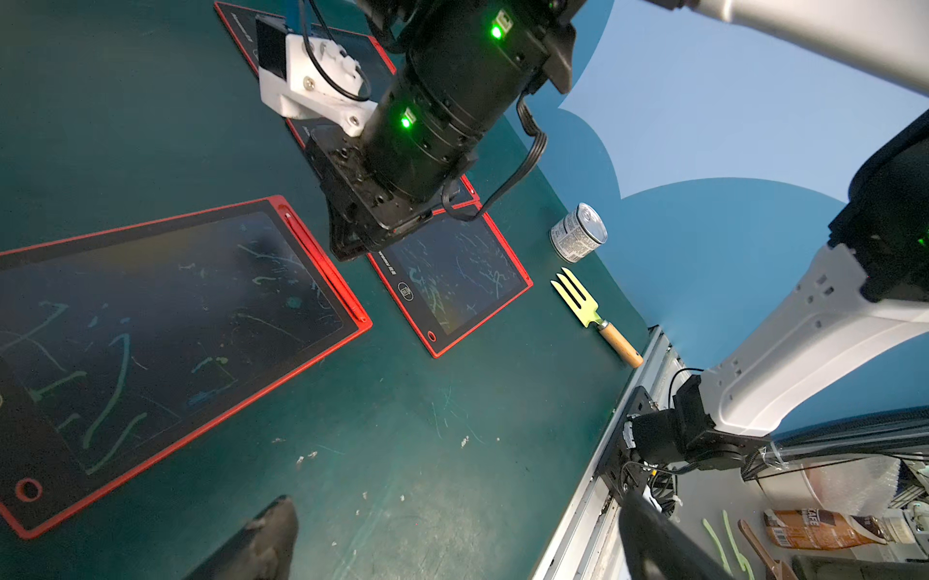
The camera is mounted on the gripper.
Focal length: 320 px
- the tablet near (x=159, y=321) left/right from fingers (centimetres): left 20
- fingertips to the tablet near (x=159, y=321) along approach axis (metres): 0.13
